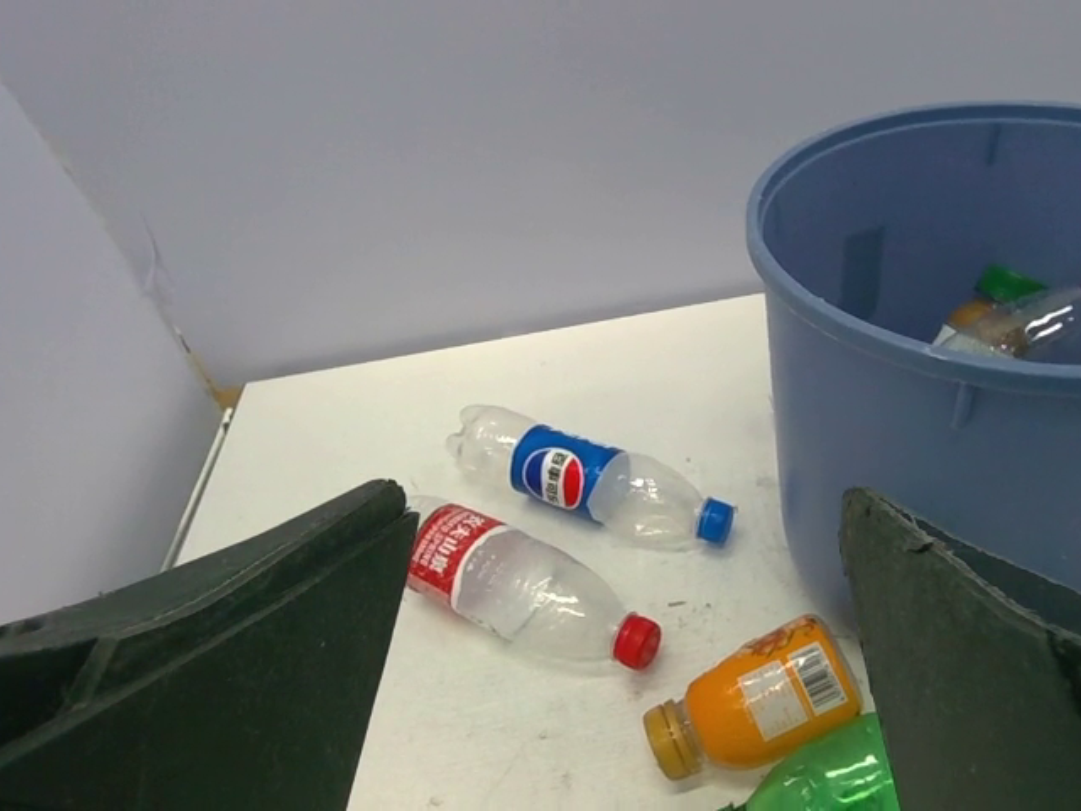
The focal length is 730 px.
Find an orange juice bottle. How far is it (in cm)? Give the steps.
Pixel: (777, 693)
Edge pixels: (657, 758), (841, 658)
Span in pixels = sqrt((841 - 657)**2 + (758 - 658)**2) = 209 px
Real span ~ 11.6 cm
Distance from the camera = focal length * real span / span in pixels = 730 * 11.6 / 209 = 40.5 cm
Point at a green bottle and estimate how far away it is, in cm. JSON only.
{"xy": [831, 778], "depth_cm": 37.2}
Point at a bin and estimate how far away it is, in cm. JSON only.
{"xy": [1046, 457], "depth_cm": 27.9}
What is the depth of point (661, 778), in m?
0.43
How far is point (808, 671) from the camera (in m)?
0.40
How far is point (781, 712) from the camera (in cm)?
39.2
